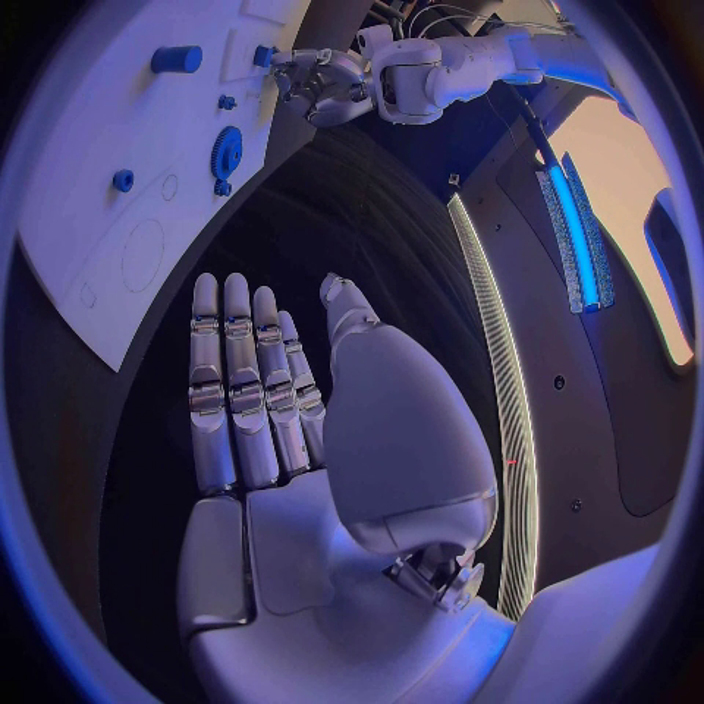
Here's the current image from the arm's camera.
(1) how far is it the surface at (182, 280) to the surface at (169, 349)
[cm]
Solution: 8.8 cm.
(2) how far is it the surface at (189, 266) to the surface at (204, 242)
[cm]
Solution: 4.5 cm.
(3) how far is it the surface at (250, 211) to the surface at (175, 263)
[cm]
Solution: 23.5 cm.
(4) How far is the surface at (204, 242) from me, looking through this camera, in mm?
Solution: 262 mm.
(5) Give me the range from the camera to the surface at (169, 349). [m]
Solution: 0.211 m.
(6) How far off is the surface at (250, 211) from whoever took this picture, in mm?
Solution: 364 mm.
